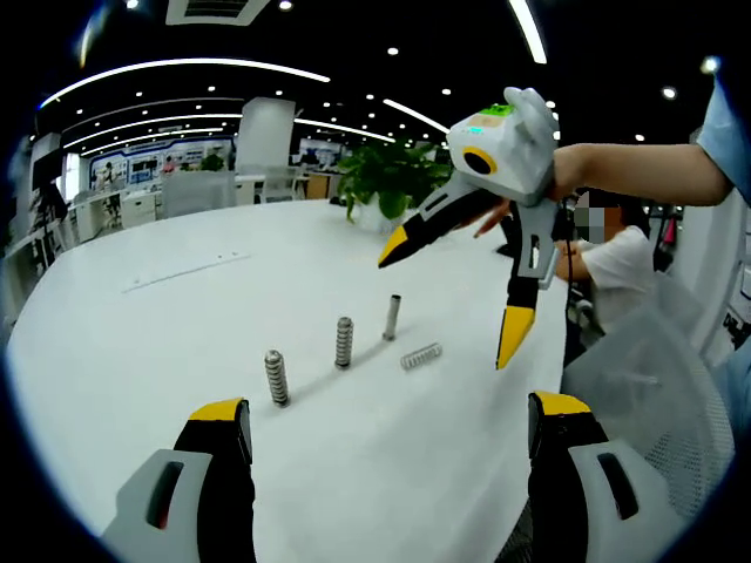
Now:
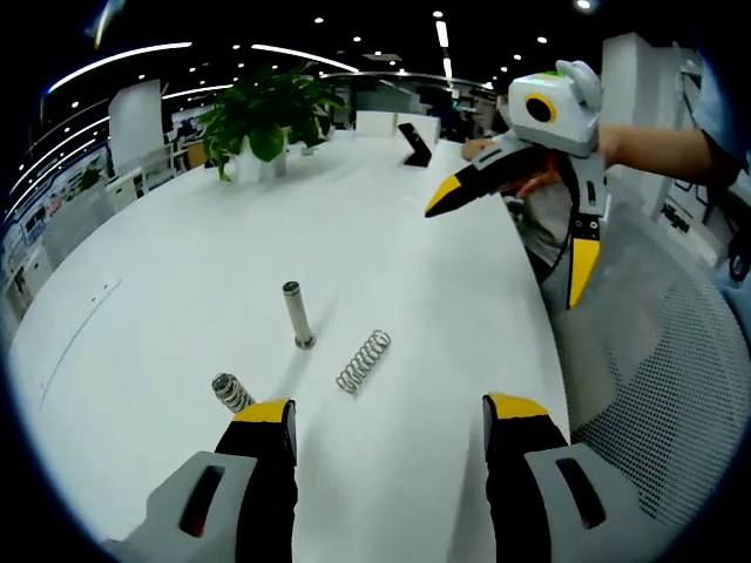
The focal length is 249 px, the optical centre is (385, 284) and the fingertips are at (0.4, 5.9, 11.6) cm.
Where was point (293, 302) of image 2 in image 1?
[395, 307]
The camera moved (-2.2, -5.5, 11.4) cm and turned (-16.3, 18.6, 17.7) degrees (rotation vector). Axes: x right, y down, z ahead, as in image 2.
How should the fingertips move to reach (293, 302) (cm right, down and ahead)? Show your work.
Match in image 1: (395, 307)
Lens distortion: small
With the camera's turn undone = (395, 307) rotated by (16.3, -18.6, -17.7) degrees = (308, 244)
Parallax in y = 244 - 302 = -58 px
Pixels from centre = 244 - 284 = -40 px
Depth = (focal length * move down - pixels from centre * move ahead) / parallax = (249 * (-5.5) - (-40) * 11.4) / (-58) = (-1369.5 - (-456)) / (-58) = -913.5 / (-58) = 15.8 cm
Right of the camera ~ -6.1 cm
Down from the camera ~ 1.2 cm
Offset = (right, down, depth) - fingertips = (-6.1, 1.2, 15.8) - (0.4, 5.9, 11.6) = (-6.5, -4.7, 4.2) cm
Is that point where the fingertips would close? no
